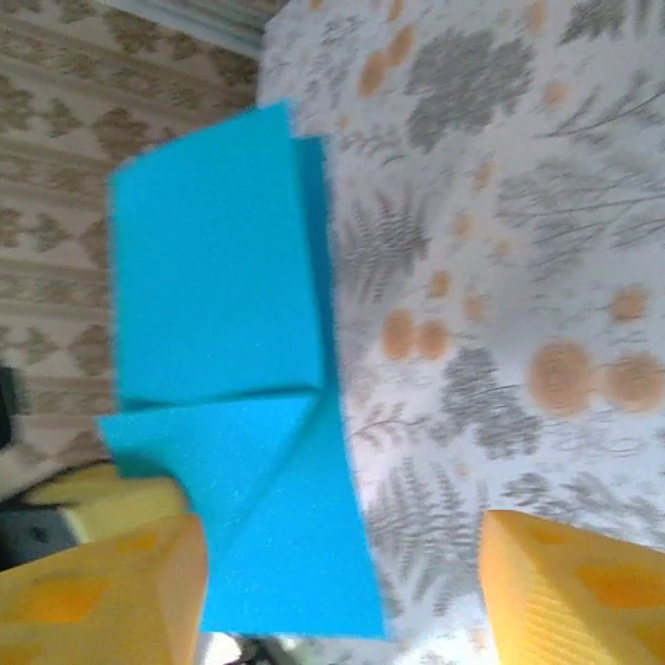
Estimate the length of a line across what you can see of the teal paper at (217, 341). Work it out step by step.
Physical size ≈ 18.9 cm
Edges: (191, 135), (256, 633)
Apparent size = √((256 − 191)² + (633 − 135)²) = 502 px
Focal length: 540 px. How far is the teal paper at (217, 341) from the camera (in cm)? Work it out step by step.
Depth = focal length × physical size / apparent size = 540 × 18.9 / 502 = 20.3 cm
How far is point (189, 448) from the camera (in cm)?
20.0
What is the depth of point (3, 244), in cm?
64.4
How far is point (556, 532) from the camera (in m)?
0.08
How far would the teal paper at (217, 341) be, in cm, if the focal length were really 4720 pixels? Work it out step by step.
Depth = focal length × physical size / apparent size = 4720 × 18.9 / 502 = 177.7 cm
